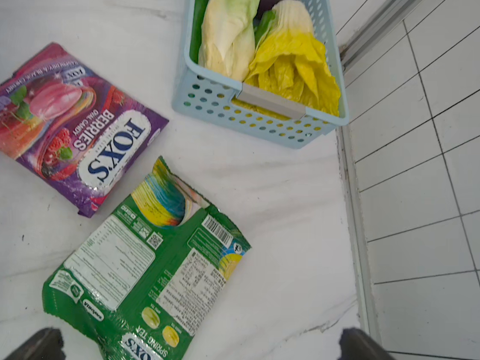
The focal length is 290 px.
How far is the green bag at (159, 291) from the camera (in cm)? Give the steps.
Actual size ≈ 12.5 cm
Edge pixels: (93, 232), (198, 327)
Size in pixels = √((198 - 93)² + (327 - 232)²) = 142 px
Depth = focal length × actual size / size in pixels = 290 × 12.5 / 142 = 25.5 cm
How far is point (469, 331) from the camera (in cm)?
31.1
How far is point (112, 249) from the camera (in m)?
0.26
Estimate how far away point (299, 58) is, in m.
0.34
